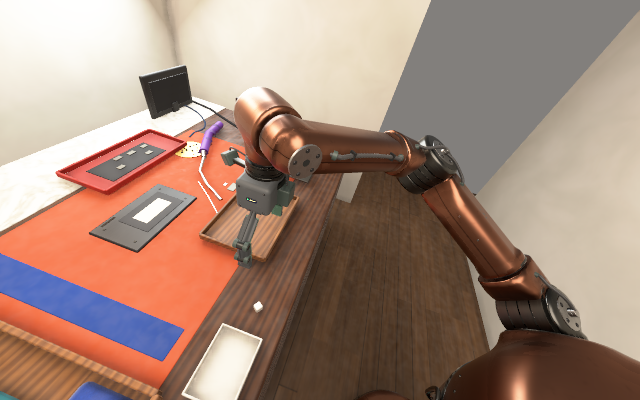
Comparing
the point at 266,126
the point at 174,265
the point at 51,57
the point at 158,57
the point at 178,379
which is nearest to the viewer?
the point at 266,126

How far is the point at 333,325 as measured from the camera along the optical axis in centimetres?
140.8

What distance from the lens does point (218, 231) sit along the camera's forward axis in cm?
86.4

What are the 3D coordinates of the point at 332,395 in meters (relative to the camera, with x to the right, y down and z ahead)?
(0.063, 0.989, 1.164)

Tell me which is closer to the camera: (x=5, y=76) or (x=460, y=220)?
(x=460, y=220)

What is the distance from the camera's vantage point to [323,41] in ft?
4.889

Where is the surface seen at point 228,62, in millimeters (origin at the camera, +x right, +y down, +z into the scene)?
(-692, -1040, 1741)

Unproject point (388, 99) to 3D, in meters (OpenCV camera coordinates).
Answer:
(0.475, -0.697, 1.597)

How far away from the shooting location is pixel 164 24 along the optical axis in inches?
64.77

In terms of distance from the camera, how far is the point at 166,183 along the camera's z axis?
1007 millimetres

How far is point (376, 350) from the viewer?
1355mm

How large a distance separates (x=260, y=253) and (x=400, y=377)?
1.126 m

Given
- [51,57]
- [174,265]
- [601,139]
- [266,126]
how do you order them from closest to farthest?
[266,126]
[174,265]
[51,57]
[601,139]

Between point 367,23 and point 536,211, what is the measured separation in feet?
5.245

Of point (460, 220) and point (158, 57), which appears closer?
point (460, 220)

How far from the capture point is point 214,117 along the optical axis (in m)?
1.515

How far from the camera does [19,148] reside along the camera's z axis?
1.147m

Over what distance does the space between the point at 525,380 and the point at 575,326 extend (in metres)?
0.181

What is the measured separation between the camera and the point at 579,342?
37.9cm

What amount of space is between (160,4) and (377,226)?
231.9 cm

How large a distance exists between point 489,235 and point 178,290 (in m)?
0.830

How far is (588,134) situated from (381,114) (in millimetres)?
1183

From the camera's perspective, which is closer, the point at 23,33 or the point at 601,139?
the point at 23,33
